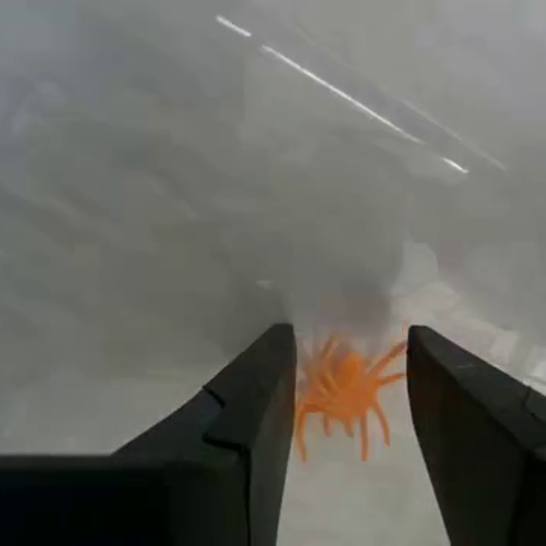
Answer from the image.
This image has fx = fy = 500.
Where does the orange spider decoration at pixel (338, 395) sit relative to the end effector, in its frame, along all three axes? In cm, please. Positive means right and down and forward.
-0.5, 1.2, 0.3
